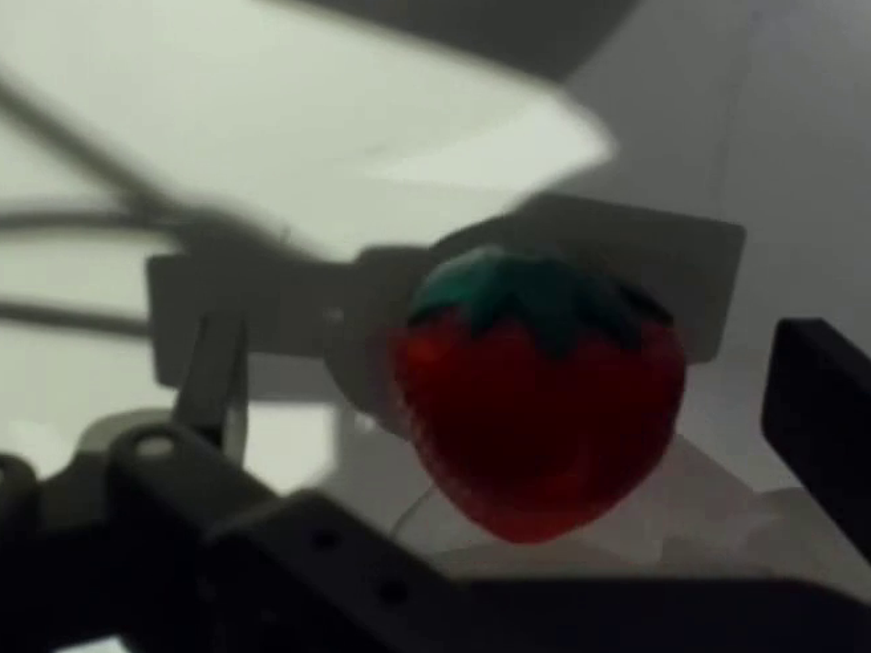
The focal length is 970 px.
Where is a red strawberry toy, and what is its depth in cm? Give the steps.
Position in the image: (538, 352)
Edges: (400, 334), (660, 457)
Span in pixels = √((660 − 400)² + (457 − 334)²) = 288 px
Real span ≈ 4.6 cm
Distance = focal length × real span / span in pixels = 970 × 4.6 / 288 = 15.5 cm
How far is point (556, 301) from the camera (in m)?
0.154
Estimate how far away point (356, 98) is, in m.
0.166
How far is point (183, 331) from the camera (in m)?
0.186
